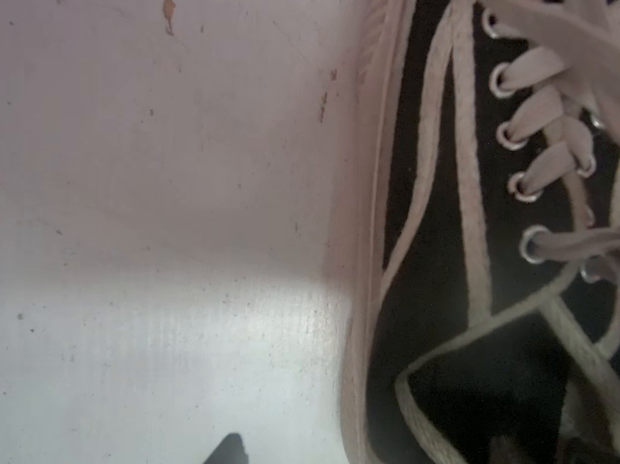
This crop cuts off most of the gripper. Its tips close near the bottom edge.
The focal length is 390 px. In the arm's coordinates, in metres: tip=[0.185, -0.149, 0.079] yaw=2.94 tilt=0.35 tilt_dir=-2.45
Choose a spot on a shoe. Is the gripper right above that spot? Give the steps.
Shoe: pixel (520, 105)
Spot straight below the gripper: (325, 332)
Offset right in the picture ~ 0.050 m
Offset up in the picture ~ 0.080 m
Picture right, in the arm's axes = (cos(yaw), sin(yaw)) = (cos(2.94), sin(2.94)) = (-0.980, 0.200)
Picture up, in the arm's axes = (-sin(yaw), cos(yaw)) = (-0.200, -0.980)
Move = offset right * picture right + offset up * picture up = 0.050 * (-0.980, 0.200) + 0.080 * (-0.200, -0.980) = (-0.065, -0.068) m
Target = tip + move = (0.185, -0.149) + (-0.065, -0.068) = (0.120, -0.217) m
Distance to move = sqrt((-0.065)**2 + (-0.068)**2) = 0.094 m
Lined up (within 0.02 m)? 0.094 >= 0.02, so no
